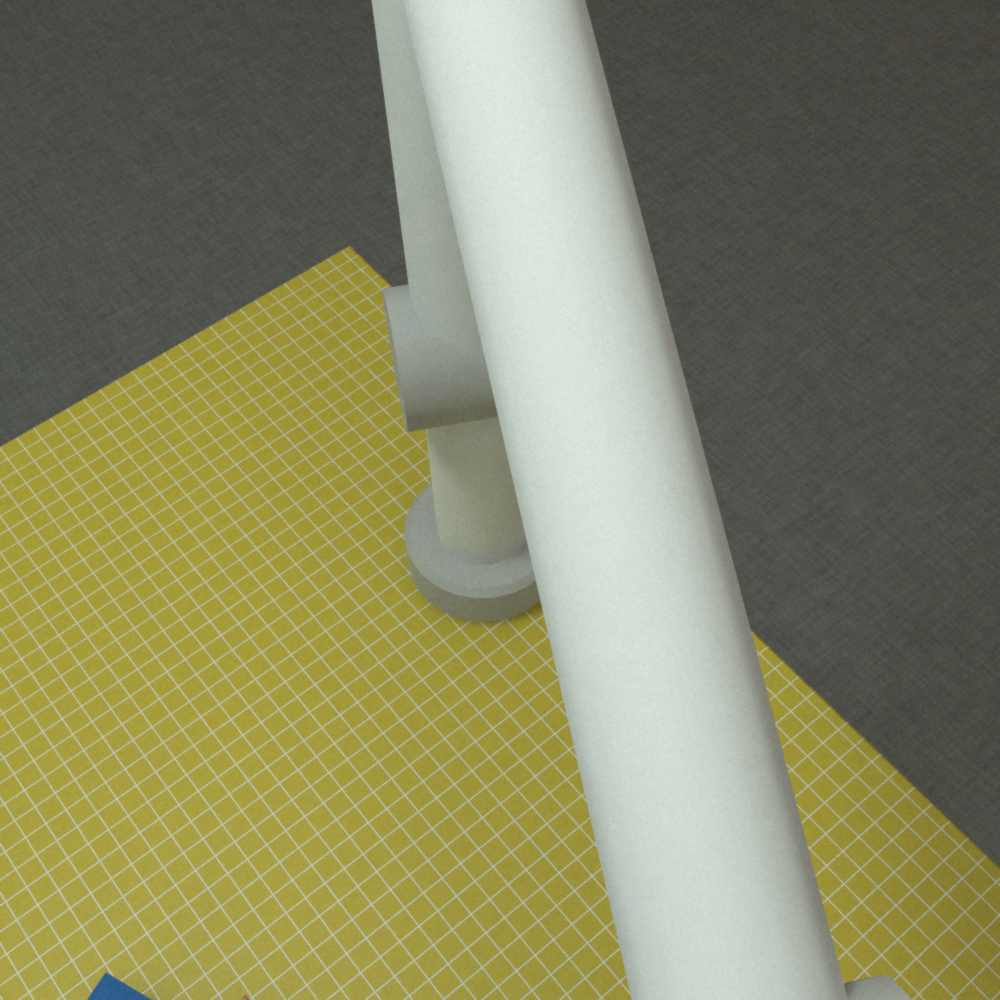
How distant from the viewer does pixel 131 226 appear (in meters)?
2.050

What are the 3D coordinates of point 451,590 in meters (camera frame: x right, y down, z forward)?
(-0.027, 0.050, 0.745)

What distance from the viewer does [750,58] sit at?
7.336 feet

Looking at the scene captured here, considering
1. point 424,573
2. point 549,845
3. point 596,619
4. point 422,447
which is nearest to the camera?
point 596,619

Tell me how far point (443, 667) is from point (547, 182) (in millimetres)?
435

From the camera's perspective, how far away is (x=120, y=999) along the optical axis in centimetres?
61.8

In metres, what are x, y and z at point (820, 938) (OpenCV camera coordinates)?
(0.078, 0.107, 0.328)

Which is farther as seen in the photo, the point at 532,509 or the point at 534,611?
the point at 534,611

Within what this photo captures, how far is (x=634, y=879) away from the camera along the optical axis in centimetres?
33.0

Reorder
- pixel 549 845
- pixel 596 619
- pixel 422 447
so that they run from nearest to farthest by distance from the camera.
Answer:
pixel 596 619, pixel 549 845, pixel 422 447

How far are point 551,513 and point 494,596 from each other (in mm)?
397

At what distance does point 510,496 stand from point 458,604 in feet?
0.275

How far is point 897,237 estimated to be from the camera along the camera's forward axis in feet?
6.568

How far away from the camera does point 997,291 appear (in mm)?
1938

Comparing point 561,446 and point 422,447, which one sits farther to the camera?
point 422,447

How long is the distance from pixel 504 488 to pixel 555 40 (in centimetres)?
34.4

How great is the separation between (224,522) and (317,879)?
0.230 metres

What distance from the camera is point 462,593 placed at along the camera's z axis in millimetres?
744

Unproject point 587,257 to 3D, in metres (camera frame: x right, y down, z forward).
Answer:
(0.023, -0.064, 0.357)

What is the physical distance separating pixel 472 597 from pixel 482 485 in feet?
0.277

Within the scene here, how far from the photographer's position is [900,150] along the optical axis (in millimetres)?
2105

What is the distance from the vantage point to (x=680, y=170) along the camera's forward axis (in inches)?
82.34
